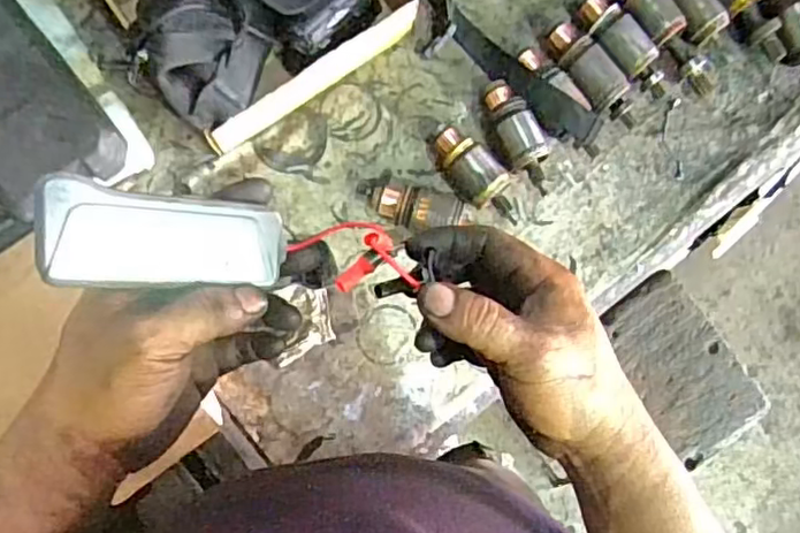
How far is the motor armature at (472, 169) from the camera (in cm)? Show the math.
Edge pixels: (431, 136), (516, 222)
True size ≈ 13.7 cm
Size in the image = sqrt((516 - 431)^2 + (222 - 136)^2) = 121 px
Focal length ≈ 700 px
Distance from the camera = focal length * true size / size in the image = 700 * 13.7 / 121 = 79.3 cm
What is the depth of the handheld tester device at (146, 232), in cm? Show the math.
Edge pixels: (34, 227), (286, 246)
True size ≈ 12.1 cm
Size in the image = sqrt((286 - 34)^2 + (246 - 227)^2) = 253 px
Distance from the camera = focal length * true size / size in the image = 700 * 12.1 / 253 = 33.5 cm
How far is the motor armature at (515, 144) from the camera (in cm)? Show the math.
Edge pixels: (485, 87), (547, 193)
True size ≈ 14.1 cm
Size in the image = sqrt((547 - 485)^2 + (193 - 87)^2) = 123 px
Distance from the camera = focal length * true size / size in the image = 700 * 14.1 / 123 = 80.2 cm
